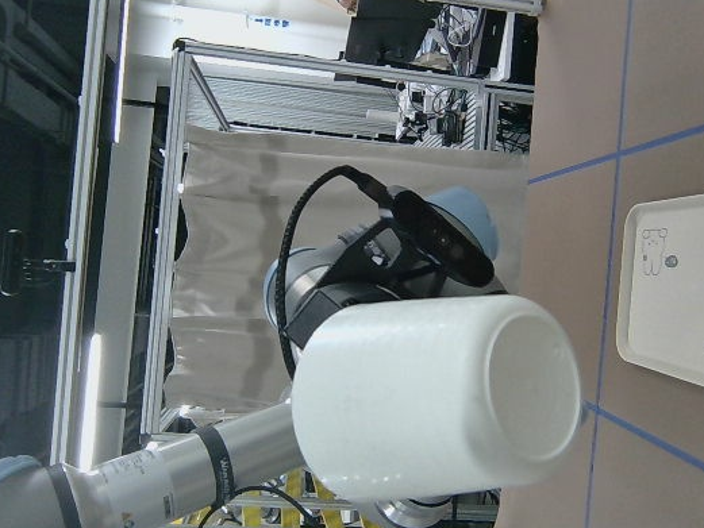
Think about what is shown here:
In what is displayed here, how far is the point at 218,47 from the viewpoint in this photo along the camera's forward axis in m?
1.921

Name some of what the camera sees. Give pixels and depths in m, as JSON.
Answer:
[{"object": "cup", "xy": [433, 396], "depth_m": 0.223}]

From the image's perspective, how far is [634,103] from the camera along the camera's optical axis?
0.923 meters

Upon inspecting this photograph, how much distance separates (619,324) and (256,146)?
1292mm

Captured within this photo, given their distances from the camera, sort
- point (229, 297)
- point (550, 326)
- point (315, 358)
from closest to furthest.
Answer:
point (550, 326), point (315, 358), point (229, 297)

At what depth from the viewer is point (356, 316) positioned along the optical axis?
0.276 m

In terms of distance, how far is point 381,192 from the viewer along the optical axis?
0.387m

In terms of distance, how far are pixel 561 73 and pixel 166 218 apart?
3.912 ft

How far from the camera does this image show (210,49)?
1917 millimetres

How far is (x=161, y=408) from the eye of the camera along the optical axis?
1937mm

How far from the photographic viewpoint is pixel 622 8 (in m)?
0.979

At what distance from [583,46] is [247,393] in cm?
134.0

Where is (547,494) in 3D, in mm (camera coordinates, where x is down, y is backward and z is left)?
(419, -1122, -355)

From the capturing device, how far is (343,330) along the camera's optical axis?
0.891ft

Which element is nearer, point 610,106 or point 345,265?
point 345,265

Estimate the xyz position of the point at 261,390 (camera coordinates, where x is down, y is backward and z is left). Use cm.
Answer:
(38.6, -191.7, 27.4)

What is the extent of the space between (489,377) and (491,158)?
5.937ft

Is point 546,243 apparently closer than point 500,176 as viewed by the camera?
Yes
